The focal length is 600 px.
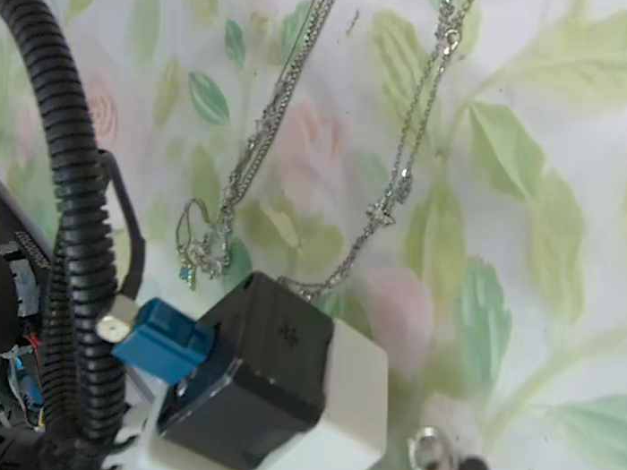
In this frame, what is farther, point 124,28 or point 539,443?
point 124,28

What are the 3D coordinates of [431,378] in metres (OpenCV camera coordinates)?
(0.047, 0.050, 0.236)

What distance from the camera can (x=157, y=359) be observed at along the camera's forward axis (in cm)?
15.7

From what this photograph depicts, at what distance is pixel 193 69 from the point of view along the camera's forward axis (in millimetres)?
321

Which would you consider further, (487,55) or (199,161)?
(199,161)

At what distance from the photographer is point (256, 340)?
149 millimetres

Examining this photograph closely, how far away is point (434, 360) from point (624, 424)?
2.88 inches

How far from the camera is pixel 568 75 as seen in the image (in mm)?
178

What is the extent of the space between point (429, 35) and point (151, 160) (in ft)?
0.636

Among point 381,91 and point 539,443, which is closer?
point 539,443

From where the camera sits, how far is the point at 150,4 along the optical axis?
0.342m

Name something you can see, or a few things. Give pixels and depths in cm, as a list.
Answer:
- silver lobster clasp (432,464): 9.4 cm

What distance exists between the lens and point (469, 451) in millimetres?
228

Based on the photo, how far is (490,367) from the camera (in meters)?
0.216

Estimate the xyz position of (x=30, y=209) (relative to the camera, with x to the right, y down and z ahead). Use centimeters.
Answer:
(-18.4, -2.2, 47.0)

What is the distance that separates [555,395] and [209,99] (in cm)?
20.9

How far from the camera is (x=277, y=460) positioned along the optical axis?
157 millimetres

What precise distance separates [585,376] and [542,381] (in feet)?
0.053
